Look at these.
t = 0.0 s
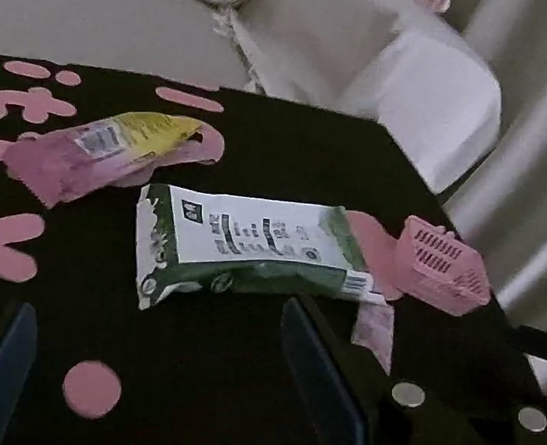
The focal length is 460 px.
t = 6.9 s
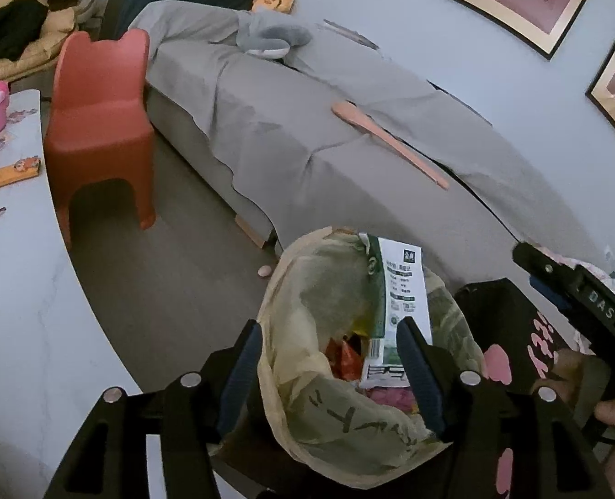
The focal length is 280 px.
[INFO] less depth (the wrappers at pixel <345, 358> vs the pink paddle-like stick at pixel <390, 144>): the wrappers
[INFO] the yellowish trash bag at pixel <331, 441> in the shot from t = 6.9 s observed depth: 18.7 centimetres
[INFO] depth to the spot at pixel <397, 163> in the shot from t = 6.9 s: 75.9 centimetres
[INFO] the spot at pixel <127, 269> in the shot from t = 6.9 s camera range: 68.9 centimetres
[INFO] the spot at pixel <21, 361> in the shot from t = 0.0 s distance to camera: 9.6 centimetres
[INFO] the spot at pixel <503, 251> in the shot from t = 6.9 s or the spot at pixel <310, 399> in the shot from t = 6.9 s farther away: the spot at pixel <503, 251> in the shot from t = 6.9 s
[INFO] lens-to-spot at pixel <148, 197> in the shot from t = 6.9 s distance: 74.6 centimetres
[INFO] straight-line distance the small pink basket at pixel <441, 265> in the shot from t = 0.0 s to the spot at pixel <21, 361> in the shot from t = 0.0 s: 35.9 centimetres
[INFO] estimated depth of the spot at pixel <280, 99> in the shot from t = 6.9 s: 77.1 centimetres
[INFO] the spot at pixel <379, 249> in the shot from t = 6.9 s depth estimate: 28.6 centimetres
